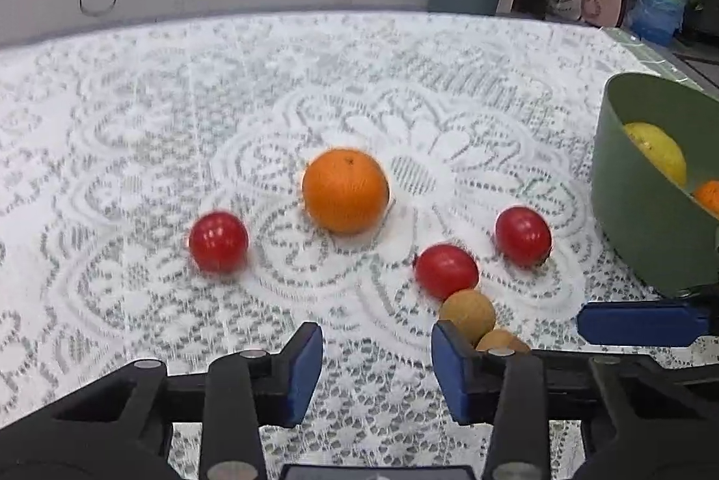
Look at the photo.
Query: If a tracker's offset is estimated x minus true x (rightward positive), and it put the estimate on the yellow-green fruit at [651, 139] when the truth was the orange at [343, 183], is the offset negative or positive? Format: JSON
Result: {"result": "positive"}
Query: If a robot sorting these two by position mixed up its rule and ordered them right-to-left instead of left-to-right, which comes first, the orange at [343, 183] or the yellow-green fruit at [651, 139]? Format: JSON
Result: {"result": "the yellow-green fruit"}
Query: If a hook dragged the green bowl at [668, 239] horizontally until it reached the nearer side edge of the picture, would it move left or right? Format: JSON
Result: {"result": "right"}
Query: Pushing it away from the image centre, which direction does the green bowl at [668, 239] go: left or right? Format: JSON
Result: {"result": "right"}
